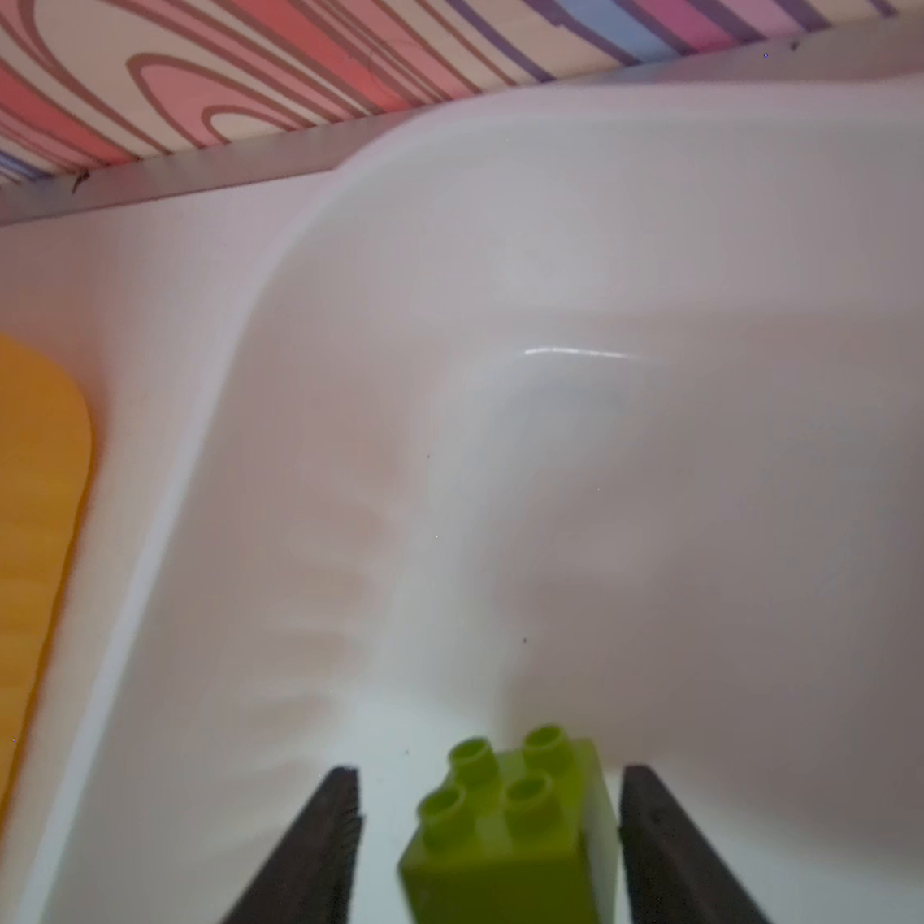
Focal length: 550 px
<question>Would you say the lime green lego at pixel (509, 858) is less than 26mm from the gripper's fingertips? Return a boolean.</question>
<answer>True</answer>
